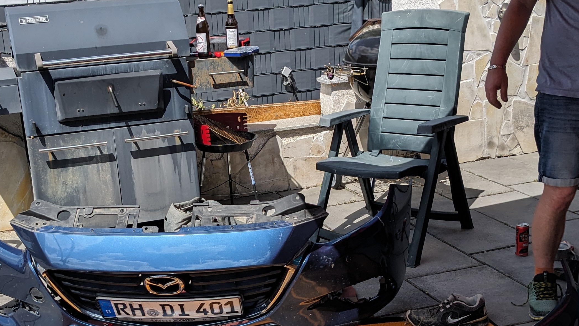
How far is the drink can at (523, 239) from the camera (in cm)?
397.1
